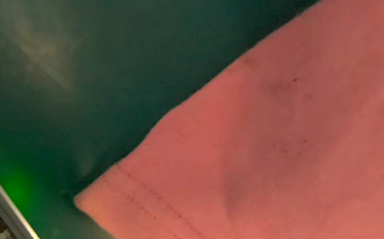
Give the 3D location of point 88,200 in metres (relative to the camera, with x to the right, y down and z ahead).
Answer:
(-0.038, 0.028, 0.114)

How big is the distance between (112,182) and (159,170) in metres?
0.017

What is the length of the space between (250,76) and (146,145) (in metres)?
0.041

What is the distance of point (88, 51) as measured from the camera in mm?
97

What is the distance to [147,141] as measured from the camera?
0.108 m

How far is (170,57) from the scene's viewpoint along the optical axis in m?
0.100

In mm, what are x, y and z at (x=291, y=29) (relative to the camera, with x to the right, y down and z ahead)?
(30, -26, 99)

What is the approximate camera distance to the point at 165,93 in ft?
0.342

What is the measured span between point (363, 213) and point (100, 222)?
0.312 feet

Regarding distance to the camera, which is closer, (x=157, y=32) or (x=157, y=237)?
(x=157, y=32)

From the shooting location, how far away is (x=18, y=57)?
0.311 feet

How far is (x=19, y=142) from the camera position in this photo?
4.14 inches

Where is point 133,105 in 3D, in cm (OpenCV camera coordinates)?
(-2.0, -0.4, 10.5)

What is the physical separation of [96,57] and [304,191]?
0.085 metres

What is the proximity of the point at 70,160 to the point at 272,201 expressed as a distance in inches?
2.89

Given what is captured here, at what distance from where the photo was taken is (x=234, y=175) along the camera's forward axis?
0.116 m

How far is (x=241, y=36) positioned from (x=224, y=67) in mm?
11

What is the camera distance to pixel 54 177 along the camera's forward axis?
4.36 inches

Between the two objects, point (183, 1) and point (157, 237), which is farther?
point (157, 237)

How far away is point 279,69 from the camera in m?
0.103
